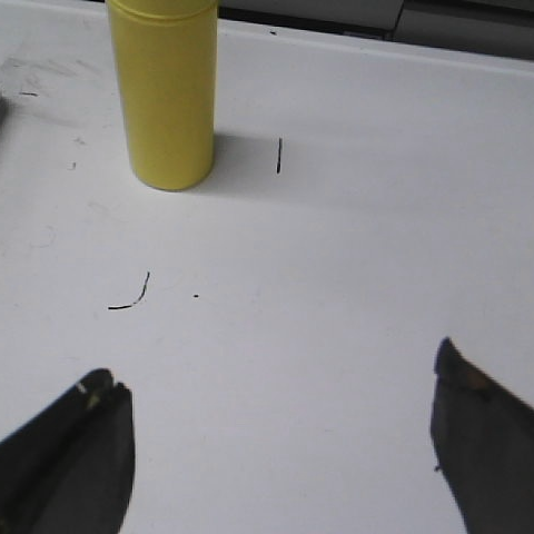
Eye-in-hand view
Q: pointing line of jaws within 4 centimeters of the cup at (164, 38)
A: no
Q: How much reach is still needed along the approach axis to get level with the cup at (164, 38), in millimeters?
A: 224 millimeters
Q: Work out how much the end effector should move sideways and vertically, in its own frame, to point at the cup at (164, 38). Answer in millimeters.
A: 61 millimeters to the left, then 76 millimeters up
